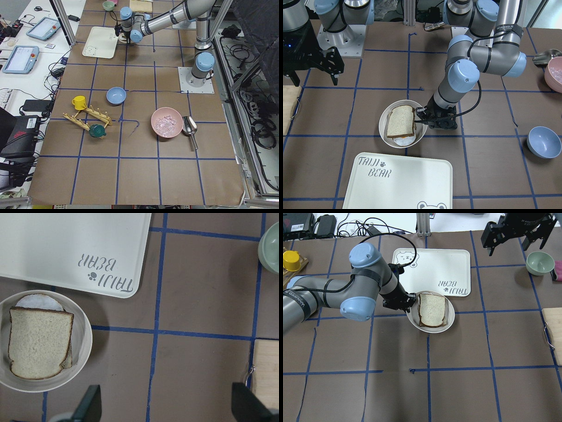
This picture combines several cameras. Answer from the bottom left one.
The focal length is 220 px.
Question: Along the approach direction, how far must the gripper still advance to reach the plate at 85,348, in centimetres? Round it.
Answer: 33 cm in the pointing direction.

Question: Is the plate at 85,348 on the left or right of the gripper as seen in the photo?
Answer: That's left.

